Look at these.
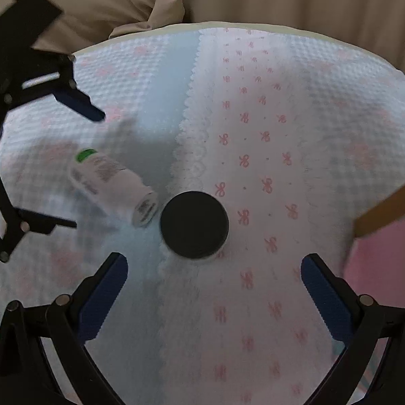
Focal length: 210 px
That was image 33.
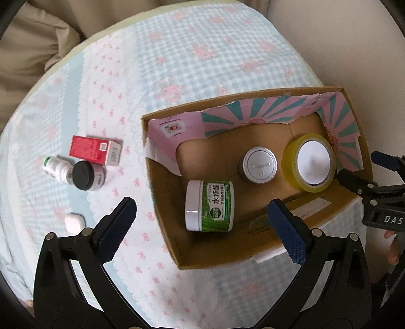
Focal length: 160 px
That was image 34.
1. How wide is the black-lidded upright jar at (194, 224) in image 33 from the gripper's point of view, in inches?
Looks like 2.1 in.
